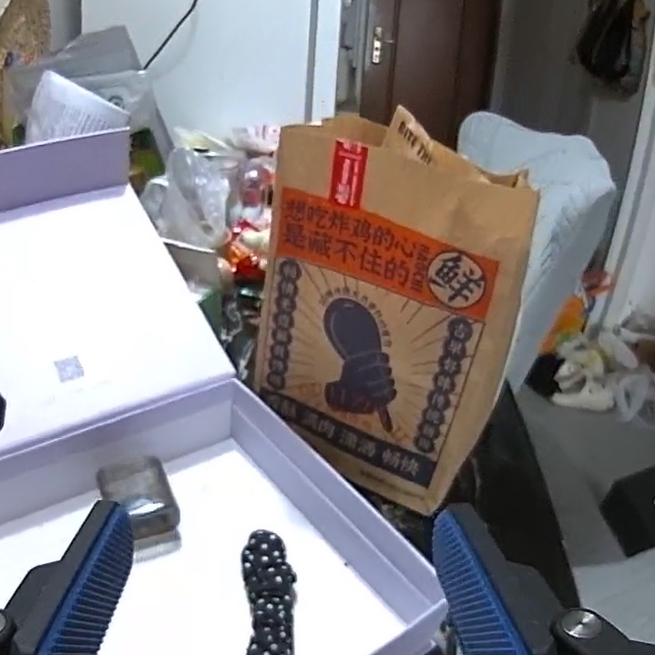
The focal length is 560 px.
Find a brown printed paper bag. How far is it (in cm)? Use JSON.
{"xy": [386, 304], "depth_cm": 32.6}
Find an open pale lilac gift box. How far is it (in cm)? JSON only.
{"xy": [413, 573], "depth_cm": 28.5}
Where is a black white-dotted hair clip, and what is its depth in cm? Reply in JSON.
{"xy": [265, 596], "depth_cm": 29.0}
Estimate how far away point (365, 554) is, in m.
0.319
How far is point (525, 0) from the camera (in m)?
2.705
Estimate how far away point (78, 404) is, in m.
0.353
